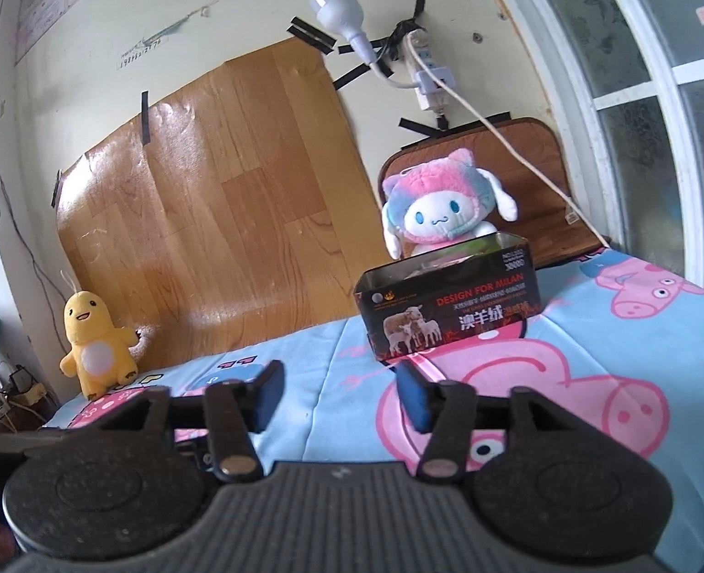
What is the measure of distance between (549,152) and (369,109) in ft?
1.120

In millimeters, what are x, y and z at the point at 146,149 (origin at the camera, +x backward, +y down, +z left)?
(-568, -285, 422)

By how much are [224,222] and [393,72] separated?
0.420m

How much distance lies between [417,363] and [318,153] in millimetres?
409

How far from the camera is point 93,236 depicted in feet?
2.050

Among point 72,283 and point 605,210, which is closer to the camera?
point 605,210

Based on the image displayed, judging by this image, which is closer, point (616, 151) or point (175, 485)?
point (175, 485)

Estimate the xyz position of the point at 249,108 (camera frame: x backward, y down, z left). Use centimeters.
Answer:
(-53.8, -32.4, 18.5)

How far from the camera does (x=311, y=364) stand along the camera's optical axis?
412mm

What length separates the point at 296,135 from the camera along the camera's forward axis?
551 millimetres

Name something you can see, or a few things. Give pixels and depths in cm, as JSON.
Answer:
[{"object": "black tin box", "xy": [449, 304], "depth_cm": 33.1}, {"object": "pink-and-blue Cinnamoroll plush", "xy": [439, 213], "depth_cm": 44.9}, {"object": "yellow plush", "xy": [95, 343], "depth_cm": 52.1}, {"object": "wood-grain sheet", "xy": [220, 203], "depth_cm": 59.3}]

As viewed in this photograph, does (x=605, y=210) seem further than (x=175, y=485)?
Yes

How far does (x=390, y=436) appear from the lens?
228mm

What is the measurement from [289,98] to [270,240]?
26.6 cm

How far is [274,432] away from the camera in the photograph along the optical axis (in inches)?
11.01

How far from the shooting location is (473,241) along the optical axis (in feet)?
1.399

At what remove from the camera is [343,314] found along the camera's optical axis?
58.8 cm

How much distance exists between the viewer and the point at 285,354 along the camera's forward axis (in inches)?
18.92
